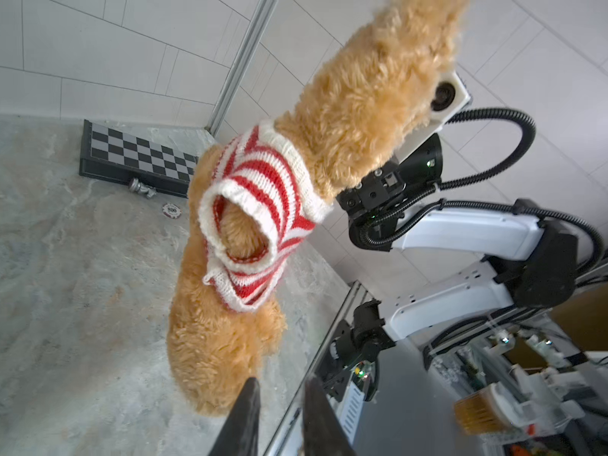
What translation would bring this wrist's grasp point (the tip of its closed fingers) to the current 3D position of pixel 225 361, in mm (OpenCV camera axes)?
(-46, 32, 79)

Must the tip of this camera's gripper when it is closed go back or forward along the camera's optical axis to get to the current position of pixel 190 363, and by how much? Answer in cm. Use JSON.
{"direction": "forward", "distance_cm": 7.4}

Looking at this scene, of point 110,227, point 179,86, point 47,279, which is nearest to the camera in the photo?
point 47,279

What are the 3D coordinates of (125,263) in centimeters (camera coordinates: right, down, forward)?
(-30.7, 5.6, 40.5)

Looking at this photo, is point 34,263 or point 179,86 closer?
point 34,263

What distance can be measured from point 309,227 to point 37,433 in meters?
0.35

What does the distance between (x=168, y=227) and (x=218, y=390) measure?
425mm

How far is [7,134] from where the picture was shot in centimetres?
41.8

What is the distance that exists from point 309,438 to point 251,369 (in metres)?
0.14

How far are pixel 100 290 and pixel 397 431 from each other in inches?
25.07

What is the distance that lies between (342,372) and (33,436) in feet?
1.59

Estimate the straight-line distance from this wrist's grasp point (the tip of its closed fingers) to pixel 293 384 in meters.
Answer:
0.43

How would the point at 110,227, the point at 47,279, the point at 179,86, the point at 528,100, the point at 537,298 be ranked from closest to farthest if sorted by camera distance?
the point at 47,279 → the point at 537,298 → the point at 110,227 → the point at 528,100 → the point at 179,86

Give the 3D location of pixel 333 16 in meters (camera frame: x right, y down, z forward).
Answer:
(0.074, -0.529, 0.729)

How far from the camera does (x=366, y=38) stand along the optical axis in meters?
0.14

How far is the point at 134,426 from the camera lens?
28.4 cm

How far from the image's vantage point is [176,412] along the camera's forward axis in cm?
32.1

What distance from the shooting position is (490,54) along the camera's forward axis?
2.091ft

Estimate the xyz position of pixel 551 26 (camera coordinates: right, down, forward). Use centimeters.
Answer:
(49.6, -37.9, 59.6)

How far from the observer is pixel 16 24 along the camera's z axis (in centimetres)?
40.1

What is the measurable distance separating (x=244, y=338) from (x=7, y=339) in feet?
1.04

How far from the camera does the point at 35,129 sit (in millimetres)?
460

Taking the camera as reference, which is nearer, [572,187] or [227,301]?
[227,301]

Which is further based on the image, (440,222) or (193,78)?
(193,78)

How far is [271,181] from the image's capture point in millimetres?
140

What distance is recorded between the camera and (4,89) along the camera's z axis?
43.4cm

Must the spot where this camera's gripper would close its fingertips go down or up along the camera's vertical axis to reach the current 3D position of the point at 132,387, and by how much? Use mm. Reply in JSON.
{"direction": "down", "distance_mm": 142}
